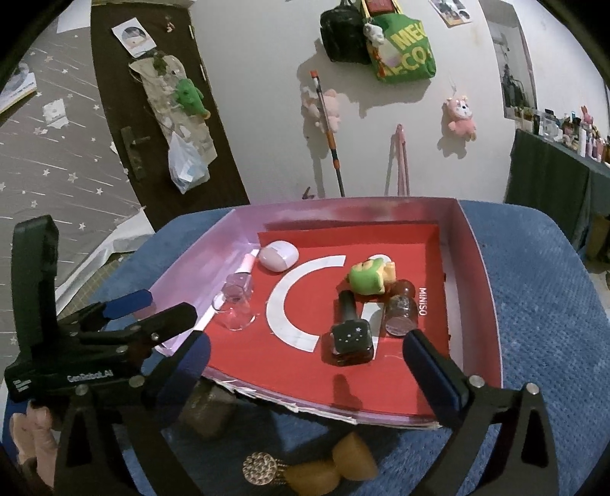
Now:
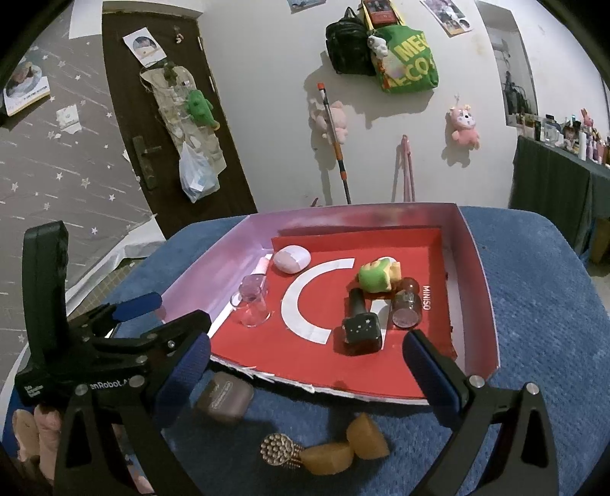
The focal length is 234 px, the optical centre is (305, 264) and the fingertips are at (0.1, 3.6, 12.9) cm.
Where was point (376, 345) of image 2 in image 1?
[367, 357]
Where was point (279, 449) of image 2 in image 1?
[262, 468]
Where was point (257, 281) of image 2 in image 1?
[241, 280]
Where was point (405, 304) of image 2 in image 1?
[400, 312]
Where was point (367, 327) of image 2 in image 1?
[358, 336]
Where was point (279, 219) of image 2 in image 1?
[266, 213]
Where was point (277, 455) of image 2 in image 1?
[260, 475]
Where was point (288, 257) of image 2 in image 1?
[274, 254]
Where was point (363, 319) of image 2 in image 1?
[353, 327]
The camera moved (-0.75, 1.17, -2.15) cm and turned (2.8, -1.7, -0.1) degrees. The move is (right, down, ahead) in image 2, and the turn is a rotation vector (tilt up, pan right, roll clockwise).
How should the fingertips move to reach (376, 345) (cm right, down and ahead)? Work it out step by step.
Match in image 1: (367, 357)
Lens distortion: small
Corrected for the turn = (367, 357) rotated by (-2.8, 1.7, 0.1) degrees = (376, 371)
Parallax in y = 371 - 345 = 26 px
Pixels from centre = 371 - 264 = 107 px
Depth = (focal length × move down - pixels from centre × move ahead) / parallax = (234 × 1.17 - 107 × (-2.15)) / 26 = (273.78 - (-230.05)) / 26 = 503.83 / 26 = 19.4 cm
Right of the camera ≈ 6.3 cm
Down from the camera ≈ 7.2 cm
Offset = (right, down, depth) - fingertips = (6.3, 7.2, 19.4) - (0.1, 3.6, 12.9) = (6.2, 3.6, 6.5) cm
Between the fingers? no
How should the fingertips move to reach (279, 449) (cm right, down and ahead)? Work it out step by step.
Match in image 1: (262, 468)
Lens distortion: too large to triangulate
Depth by eye ≈ 12.1 cm
Right of the camera ≈ -1.7 cm
Down from the camera ≈ 12.4 cm
Offset = (right, down, depth) - fingertips = (-1.7, 12.4, 12.1) - (0.1, 3.6, 12.9) = (-1.8, 8.8, -0.8) cm
Between the fingers? no
